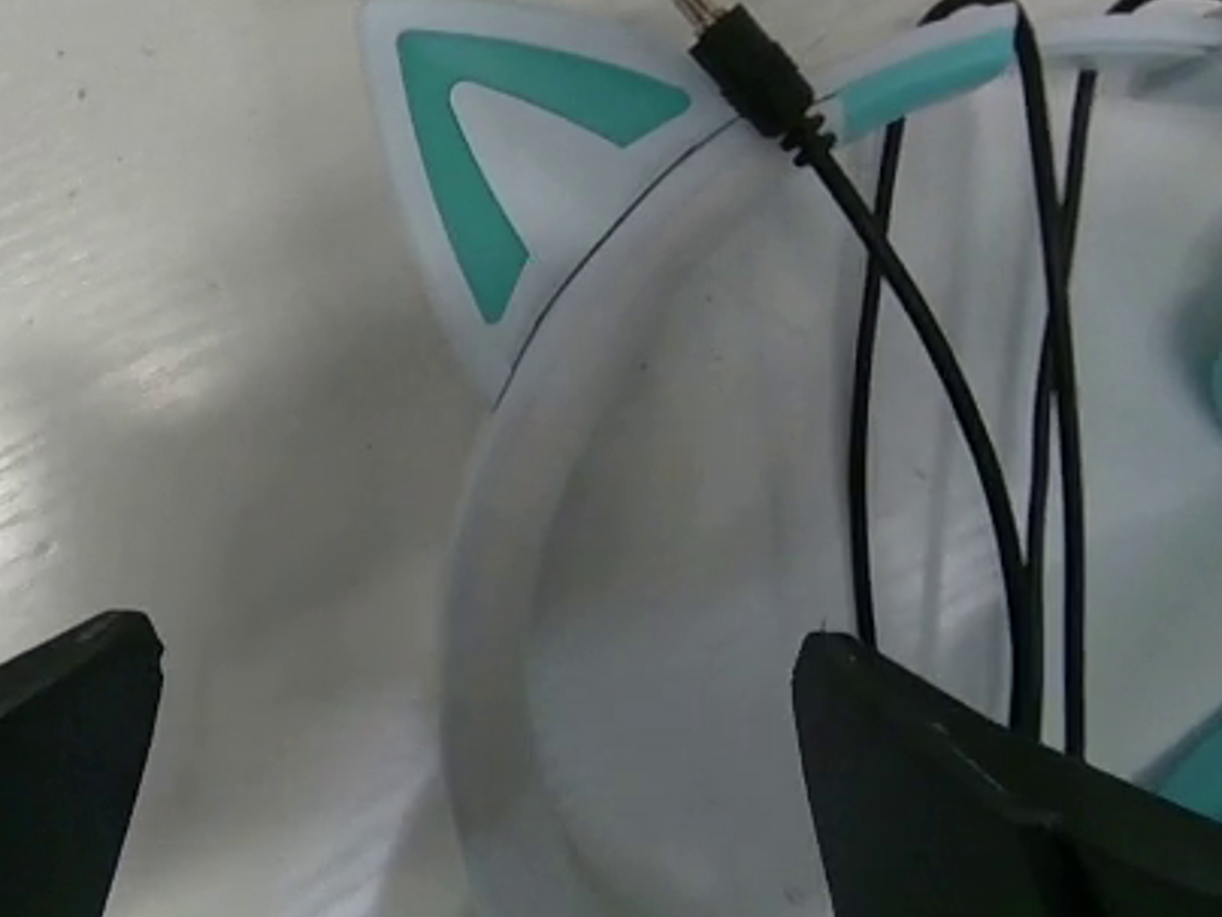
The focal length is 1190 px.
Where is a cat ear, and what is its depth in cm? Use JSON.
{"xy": [527, 119], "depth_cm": 16.1}
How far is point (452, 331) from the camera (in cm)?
16.9
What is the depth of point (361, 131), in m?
0.167
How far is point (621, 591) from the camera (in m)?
0.184
